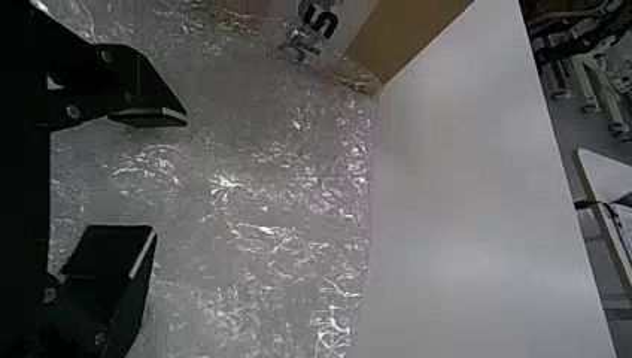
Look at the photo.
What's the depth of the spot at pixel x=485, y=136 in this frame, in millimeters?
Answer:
345 mm
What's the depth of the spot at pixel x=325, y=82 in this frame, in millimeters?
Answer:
247 mm
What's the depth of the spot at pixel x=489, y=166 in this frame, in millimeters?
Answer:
327 mm
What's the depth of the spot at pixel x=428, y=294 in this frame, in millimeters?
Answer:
223 mm
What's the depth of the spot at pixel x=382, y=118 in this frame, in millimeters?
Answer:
261 mm
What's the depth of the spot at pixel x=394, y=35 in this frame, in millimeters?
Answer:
243 mm
